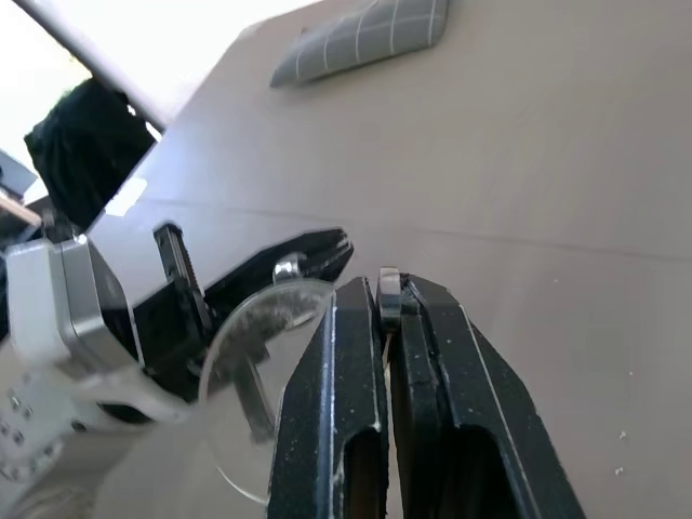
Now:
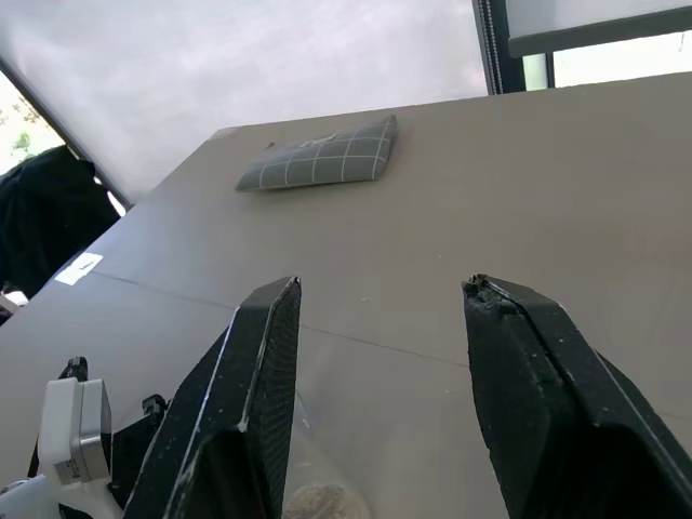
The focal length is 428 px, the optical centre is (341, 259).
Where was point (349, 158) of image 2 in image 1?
[398, 23]
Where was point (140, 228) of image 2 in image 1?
[178, 149]
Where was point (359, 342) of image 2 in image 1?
[436, 234]
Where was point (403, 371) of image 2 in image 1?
[496, 261]
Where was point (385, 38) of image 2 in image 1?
out of view
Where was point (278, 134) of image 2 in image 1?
[309, 18]
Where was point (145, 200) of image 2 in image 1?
[179, 119]
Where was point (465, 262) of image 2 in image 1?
[563, 123]
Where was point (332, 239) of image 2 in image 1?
[389, 123]
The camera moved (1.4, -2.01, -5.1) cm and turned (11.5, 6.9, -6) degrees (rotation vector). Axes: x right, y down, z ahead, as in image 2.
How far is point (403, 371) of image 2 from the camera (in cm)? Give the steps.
Match in image 1: (496, 261)
Lens distortion: small
With the camera's turn undone = (496, 261) rotated by (-11.5, -6.9, 6) degrees = (437, 360)
Shift in x = 437 - 403 = 34 px
Pixels from centre = 437 - 341 = 96 px
Depth = (focal length · move right - pixels from centre · move ahead) / shift = (428 · 1.4 - 96 · (-5.1)) / 34 = (599.2 - (-489.6)) / 34 = 1088.8 / 34 = 32.0 cm
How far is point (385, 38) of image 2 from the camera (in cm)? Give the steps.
Match in image 1: out of view, so can't triangulate
Depth ≈ 77.1 cm
